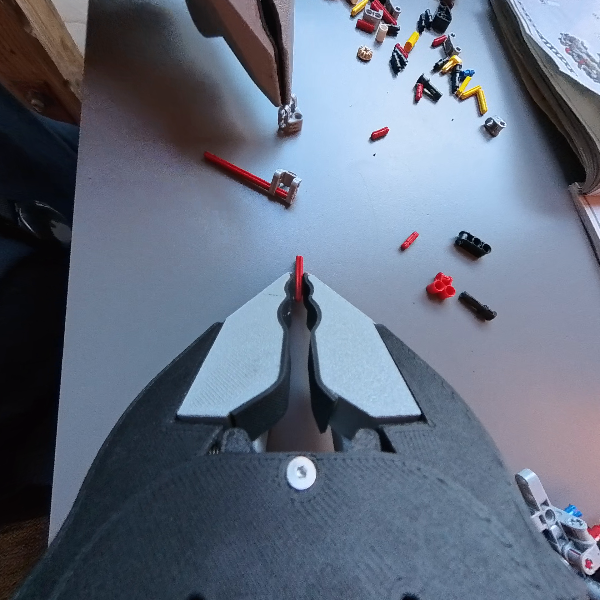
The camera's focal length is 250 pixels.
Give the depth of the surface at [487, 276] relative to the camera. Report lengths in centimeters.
Approximately 17.8 cm

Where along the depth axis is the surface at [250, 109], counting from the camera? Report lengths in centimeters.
Approximately 18.0 cm

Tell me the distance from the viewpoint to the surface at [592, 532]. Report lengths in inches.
Approximately 5.2 in

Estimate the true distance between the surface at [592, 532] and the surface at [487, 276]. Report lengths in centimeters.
Approximately 14.8 cm

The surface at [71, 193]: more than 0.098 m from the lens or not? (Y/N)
Y

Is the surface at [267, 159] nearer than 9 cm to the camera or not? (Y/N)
N

